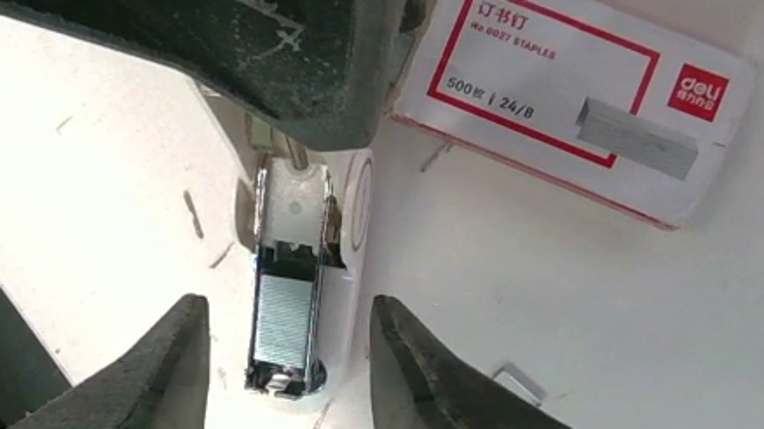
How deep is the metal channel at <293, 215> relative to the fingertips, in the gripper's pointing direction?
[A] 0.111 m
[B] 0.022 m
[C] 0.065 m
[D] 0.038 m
[B]
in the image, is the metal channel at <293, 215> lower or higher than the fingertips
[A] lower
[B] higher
[B]
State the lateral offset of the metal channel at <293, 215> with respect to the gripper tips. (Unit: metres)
0.001 m to the right.
